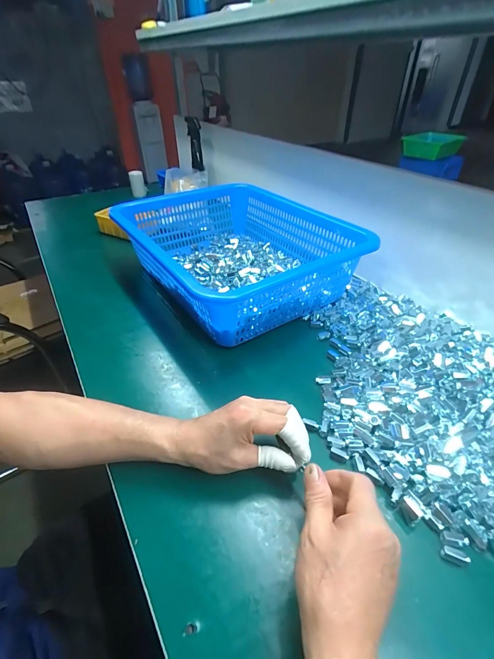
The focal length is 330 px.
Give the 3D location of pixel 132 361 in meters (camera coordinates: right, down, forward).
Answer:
(-0.182, 0.050, 0.518)

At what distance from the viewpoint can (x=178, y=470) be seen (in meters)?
0.368

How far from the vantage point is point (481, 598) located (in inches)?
11.06

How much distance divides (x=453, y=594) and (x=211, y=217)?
80.9cm

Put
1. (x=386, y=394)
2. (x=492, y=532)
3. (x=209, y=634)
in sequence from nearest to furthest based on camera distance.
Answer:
1. (x=209, y=634)
2. (x=492, y=532)
3. (x=386, y=394)

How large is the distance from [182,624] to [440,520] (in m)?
0.254

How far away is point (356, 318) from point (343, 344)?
6.6cm

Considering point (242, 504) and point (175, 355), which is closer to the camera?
point (242, 504)

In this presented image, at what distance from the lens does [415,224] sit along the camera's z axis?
0.619 metres

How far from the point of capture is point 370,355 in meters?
0.502

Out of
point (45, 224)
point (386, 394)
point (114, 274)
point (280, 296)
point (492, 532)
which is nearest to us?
point (492, 532)

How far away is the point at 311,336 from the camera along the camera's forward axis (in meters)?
0.564

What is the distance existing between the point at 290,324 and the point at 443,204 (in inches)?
13.41

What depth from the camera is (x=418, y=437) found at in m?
0.381

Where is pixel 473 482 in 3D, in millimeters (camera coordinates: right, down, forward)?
(232, 157, 336)

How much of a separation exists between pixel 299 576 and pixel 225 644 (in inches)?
3.58

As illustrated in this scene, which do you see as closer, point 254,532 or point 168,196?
point 254,532

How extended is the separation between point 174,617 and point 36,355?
947 millimetres

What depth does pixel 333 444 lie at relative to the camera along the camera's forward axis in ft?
1.284

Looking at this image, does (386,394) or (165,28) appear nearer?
(386,394)

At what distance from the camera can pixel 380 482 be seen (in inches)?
13.98

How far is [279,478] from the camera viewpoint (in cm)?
36.2

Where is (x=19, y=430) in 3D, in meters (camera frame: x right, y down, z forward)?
(-0.230, 0.102, 0.331)
